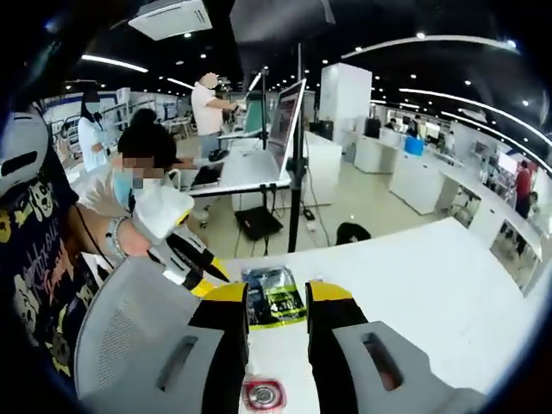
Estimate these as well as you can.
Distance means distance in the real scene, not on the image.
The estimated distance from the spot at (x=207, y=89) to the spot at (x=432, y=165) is 3.06 metres.
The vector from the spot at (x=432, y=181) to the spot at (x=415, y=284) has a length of 2.28 metres.
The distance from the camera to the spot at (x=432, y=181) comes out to 1.78 metres.
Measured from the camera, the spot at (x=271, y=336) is 0.28 metres away.
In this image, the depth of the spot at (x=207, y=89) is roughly 1.69 metres.
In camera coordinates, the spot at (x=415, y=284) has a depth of 0.36 metres.
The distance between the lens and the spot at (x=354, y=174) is 3.27 metres.
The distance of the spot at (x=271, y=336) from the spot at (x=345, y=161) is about 4.13 metres.
